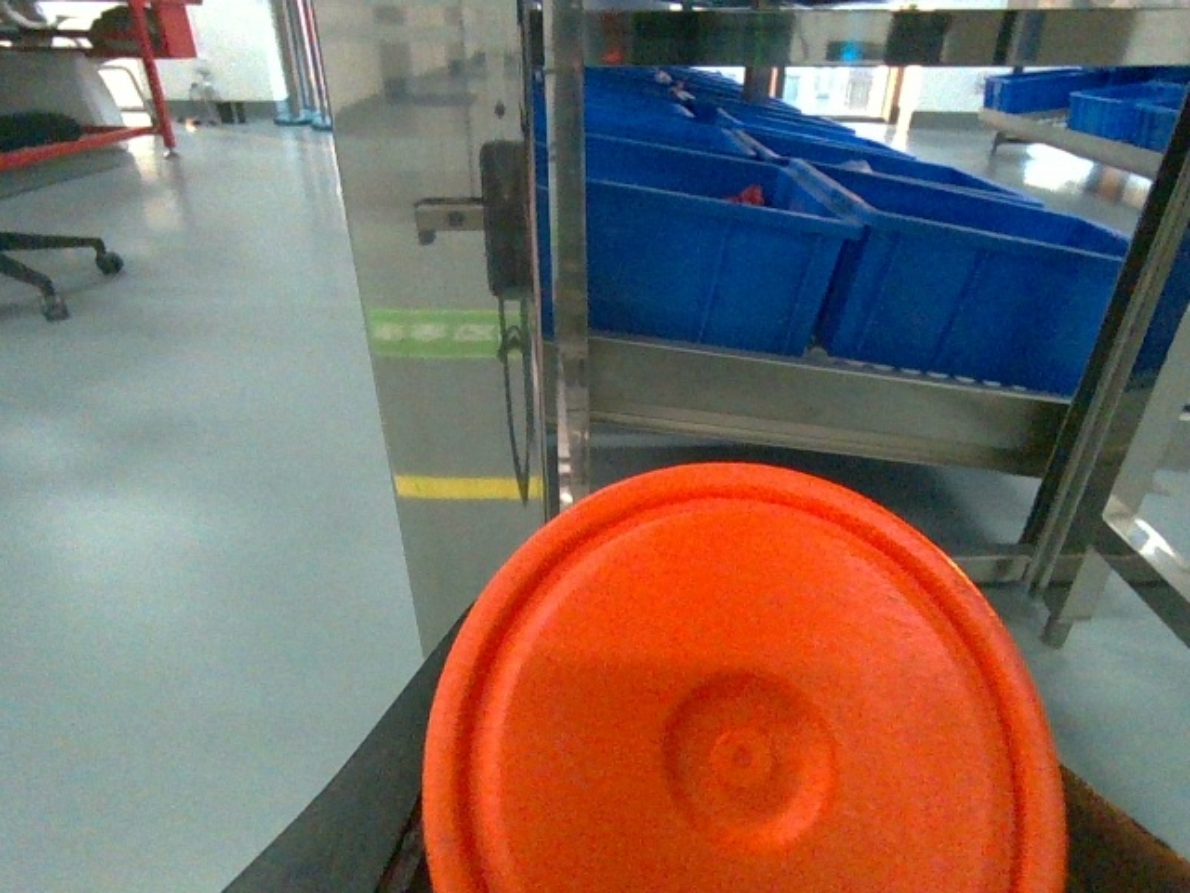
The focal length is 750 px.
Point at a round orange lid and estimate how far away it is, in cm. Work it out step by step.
Pixel: (746, 687)
Endpoints: (441, 677), (1029, 677)
Size in the image = 1029 - 441 = 588 px
True size ≈ 5.1 cm
Depth = focal length × true size / size in the image = 750 × 5.1 / 588 = 6.5 cm
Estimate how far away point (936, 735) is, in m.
0.062
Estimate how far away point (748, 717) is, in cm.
6.3
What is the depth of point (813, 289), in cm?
82.9
